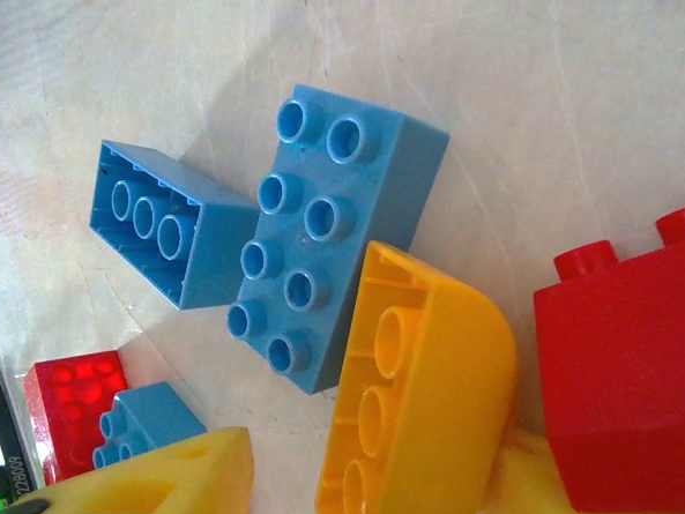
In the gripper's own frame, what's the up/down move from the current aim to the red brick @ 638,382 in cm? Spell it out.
up: four centimetres

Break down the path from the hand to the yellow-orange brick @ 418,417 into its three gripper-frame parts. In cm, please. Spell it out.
right: one centimetre; up: two centimetres; back: one centimetre

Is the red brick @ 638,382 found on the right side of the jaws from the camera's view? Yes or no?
yes

